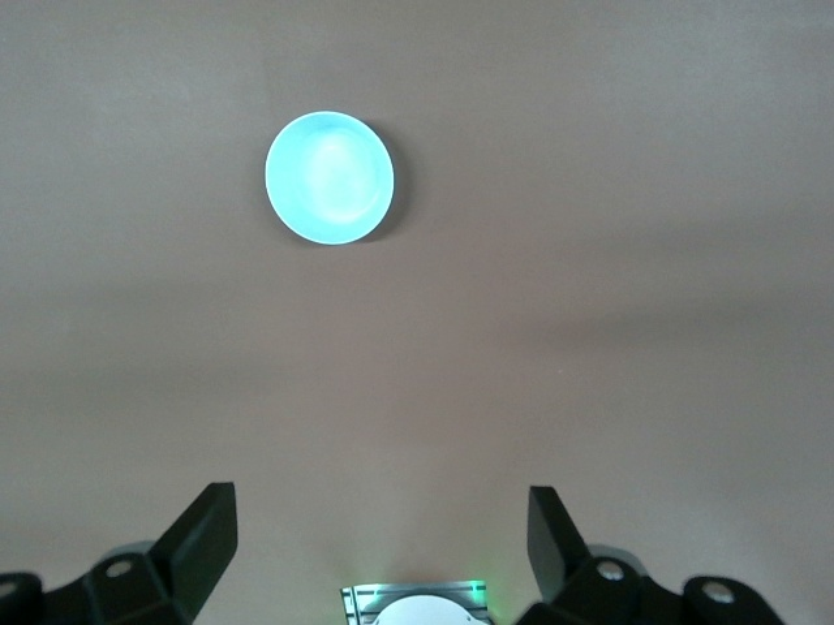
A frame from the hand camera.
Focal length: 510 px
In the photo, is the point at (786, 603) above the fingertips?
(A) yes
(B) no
B
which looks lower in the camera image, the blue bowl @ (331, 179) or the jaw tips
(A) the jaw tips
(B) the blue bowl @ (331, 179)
A
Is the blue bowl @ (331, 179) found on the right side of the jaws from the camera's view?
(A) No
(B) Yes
A
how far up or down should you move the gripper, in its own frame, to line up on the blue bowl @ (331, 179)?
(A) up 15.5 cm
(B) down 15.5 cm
A
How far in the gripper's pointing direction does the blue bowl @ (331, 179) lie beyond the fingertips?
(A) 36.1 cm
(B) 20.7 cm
A
